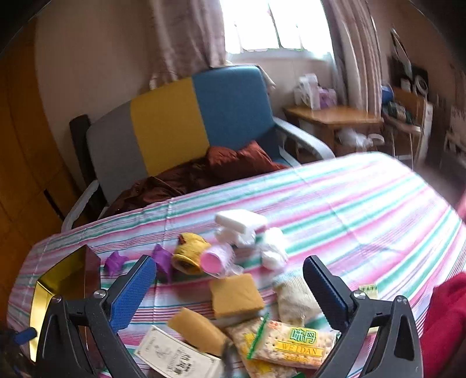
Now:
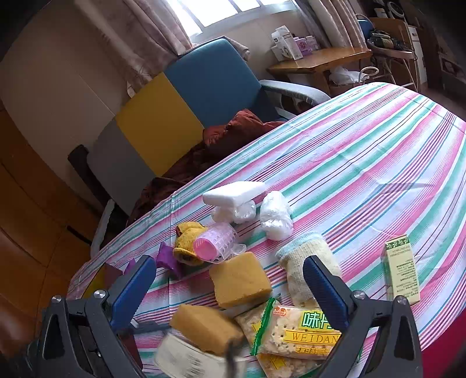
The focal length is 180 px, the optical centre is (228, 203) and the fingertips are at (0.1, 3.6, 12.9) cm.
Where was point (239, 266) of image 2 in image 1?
[239, 284]
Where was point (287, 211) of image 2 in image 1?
[284, 248]
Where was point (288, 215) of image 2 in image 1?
[284, 250]
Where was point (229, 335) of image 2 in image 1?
[224, 341]
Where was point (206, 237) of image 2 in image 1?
[215, 253]
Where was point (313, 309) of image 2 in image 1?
[299, 327]
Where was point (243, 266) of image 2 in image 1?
[243, 284]
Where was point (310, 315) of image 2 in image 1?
[296, 331]
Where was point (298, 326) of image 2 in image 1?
[287, 338]
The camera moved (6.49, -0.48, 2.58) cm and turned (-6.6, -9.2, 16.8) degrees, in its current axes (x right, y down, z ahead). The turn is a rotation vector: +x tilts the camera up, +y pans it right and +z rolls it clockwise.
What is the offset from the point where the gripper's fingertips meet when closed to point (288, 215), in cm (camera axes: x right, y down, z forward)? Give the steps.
Match in image 1: (284, 250)
Lens distortion: too large to triangulate
Depth ≈ 22.8 cm
Right of the camera ≈ 7.9 cm
Down from the camera ≈ 1.6 cm
Offset = (right, down, depth) - fingertips = (7.9, 1.6, 22.8) - (0.1, 3.6, 12.9) = (7.8, -2.0, 9.9) cm
If I closed now, would that point be between the fingertips? no
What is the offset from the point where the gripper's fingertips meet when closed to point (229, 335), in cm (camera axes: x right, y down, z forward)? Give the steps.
Match in image 1: (224, 341)
Lens distortion: too large to triangulate
Depth ≈ 14.2 cm
Right of the camera ≈ 0.0 cm
Down from the camera ≈ 13.1 cm
Offset = (right, down, depth) - fingertips = (0.0, 13.1, 14.2) - (0.1, 3.6, 12.9) = (-0.1, 9.5, 1.3) cm
If I closed now, would that point be between the fingertips? no
